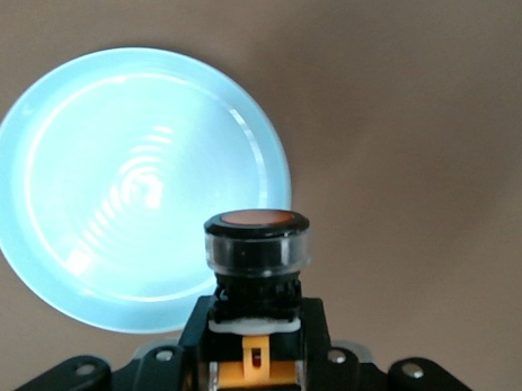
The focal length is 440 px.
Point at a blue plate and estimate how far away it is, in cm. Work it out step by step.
Location: (131, 144)
Opposite edges: (31, 288), (223, 75)
Span in the image = sqrt((223 - 31)^2 + (288 - 75)^2) = 287 px
True span ≈ 18.2 cm
Depth = focal length * true span / span in the image = 440 * 18.2 / 287 = 27.9 cm
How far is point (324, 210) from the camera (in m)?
0.315
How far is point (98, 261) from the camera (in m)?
0.290
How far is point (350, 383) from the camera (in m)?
0.108
